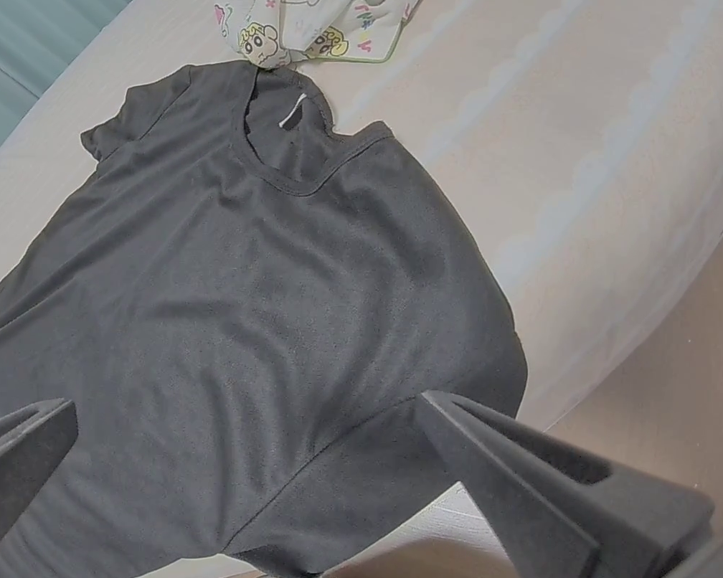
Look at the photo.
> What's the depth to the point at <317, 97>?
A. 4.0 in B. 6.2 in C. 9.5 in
C
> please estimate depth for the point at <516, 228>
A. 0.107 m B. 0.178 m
B
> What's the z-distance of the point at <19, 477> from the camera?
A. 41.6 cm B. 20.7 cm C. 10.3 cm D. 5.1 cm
D
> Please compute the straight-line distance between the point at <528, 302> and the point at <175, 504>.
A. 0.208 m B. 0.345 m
A
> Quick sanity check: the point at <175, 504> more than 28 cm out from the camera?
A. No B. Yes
A
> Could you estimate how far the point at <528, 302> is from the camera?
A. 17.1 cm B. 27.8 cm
A
